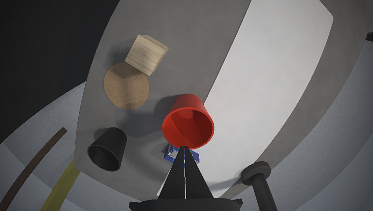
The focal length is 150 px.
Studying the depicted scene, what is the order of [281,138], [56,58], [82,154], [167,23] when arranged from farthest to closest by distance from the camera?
[56,58] > [82,154] > [281,138] > [167,23]

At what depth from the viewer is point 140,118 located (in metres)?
0.291

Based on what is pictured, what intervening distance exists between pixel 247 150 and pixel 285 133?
10.8 cm

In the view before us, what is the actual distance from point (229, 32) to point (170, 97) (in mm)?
156

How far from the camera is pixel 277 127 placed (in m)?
0.297

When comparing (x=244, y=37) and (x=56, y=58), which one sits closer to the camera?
(x=244, y=37)

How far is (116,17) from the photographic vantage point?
0.204 m

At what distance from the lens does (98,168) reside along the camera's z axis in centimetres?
37.7

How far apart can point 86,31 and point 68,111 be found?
3.839 ft

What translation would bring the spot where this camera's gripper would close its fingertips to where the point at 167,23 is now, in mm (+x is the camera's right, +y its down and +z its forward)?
(-28, -181, 39)

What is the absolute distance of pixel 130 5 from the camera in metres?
0.196

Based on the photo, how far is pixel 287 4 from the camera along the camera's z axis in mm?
182

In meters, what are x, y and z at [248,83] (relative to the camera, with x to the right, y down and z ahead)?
(0.112, -0.041, 0.253)

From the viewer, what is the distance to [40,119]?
4.358 ft

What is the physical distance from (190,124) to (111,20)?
0.236 m

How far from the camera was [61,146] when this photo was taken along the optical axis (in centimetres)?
151.4

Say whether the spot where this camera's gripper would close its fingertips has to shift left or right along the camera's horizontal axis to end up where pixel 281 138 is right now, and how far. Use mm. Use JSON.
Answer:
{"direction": "right", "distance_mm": 240}

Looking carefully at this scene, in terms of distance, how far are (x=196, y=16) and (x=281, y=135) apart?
32.3 cm

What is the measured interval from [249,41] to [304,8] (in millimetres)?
152

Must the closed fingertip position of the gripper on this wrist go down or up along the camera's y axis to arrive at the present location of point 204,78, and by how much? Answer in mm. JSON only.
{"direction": "up", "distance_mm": 97}

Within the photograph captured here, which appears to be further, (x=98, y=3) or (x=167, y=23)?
(x=98, y=3)

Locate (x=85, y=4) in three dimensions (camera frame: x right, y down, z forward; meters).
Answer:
(-0.400, -0.400, 0.392)

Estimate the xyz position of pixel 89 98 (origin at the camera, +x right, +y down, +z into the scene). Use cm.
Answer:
(-20.8, -1.5, 27.2)

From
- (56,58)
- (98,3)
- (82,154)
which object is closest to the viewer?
(82,154)

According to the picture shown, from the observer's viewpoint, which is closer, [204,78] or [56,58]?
[204,78]

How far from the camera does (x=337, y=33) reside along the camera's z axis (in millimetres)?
187

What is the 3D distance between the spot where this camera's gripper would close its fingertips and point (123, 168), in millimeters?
287
